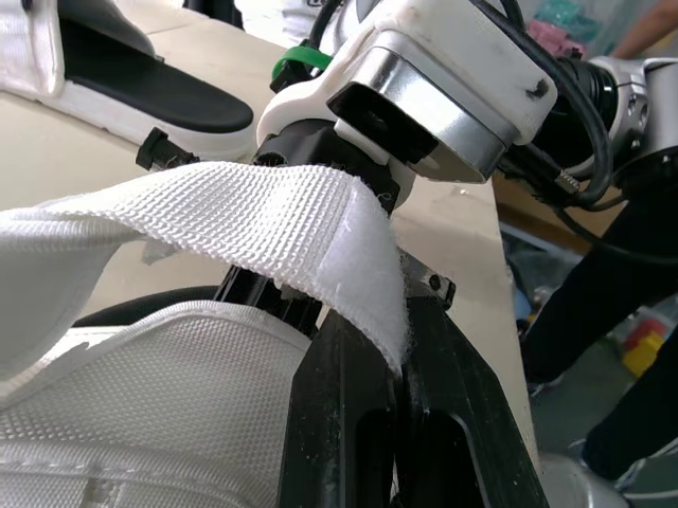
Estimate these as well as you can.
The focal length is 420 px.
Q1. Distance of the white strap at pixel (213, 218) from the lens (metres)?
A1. 0.062 metres

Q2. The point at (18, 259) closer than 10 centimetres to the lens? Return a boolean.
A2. True

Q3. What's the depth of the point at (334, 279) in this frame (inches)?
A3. 2.4 inches

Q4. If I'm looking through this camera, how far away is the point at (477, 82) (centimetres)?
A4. 9.1 centimetres

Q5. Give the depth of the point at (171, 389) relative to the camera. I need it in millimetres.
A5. 85 millimetres

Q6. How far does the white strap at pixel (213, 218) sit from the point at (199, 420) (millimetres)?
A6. 44 millimetres

